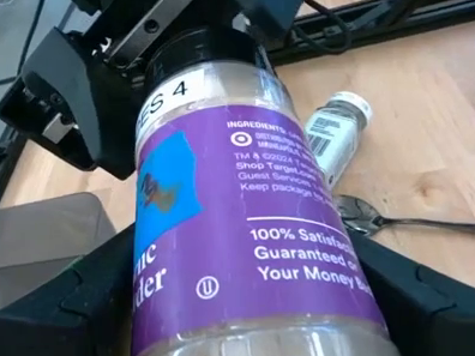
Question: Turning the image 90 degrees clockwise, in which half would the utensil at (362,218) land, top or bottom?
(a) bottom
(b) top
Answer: a

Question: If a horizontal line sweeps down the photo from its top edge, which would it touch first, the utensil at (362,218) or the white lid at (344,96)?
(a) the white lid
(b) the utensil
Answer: a

